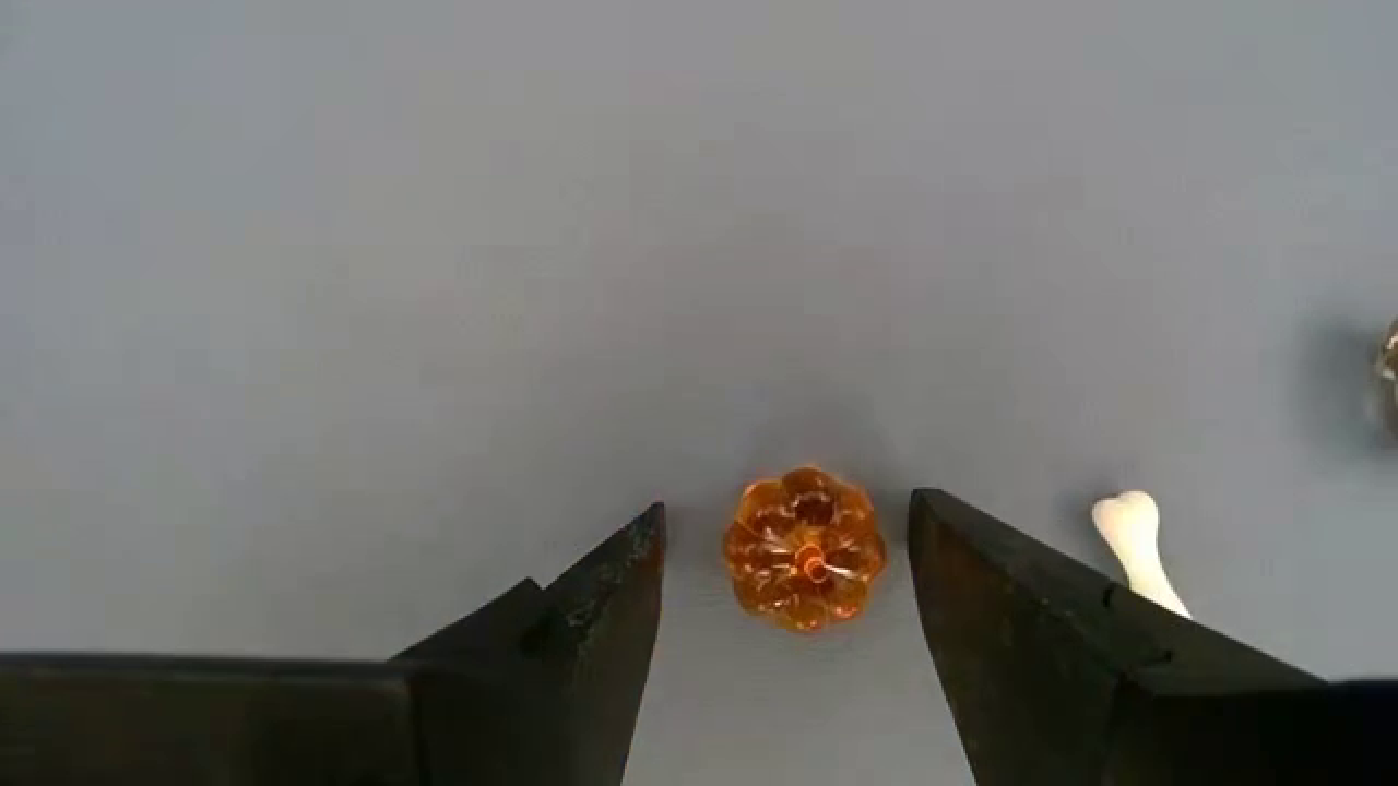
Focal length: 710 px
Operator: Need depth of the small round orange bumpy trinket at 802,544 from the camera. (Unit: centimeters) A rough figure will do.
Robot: Roughly 10 cm
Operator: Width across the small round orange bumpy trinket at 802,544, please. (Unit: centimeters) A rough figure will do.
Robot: Roughly 2 cm
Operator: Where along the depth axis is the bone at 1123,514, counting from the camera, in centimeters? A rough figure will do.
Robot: Roughly 11 cm
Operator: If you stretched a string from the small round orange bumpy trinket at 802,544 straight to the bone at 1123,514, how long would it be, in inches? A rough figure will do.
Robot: Roughly 2 in
